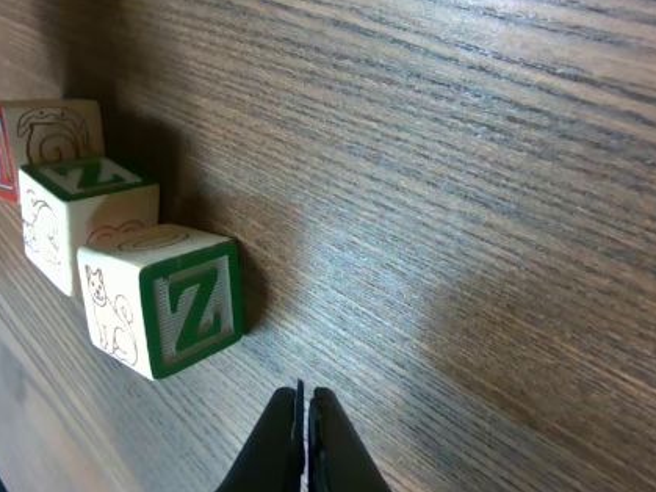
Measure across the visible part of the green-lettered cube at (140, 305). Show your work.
True span ≈ 4.1 cm
Edge pixels: (86, 316), (238, 286)
Span in pixels = sqrt((238 - 86)^2 + (316 - 286)^2) = 155 px
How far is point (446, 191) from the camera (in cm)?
9.2
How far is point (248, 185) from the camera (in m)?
0.128
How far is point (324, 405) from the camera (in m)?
0.082
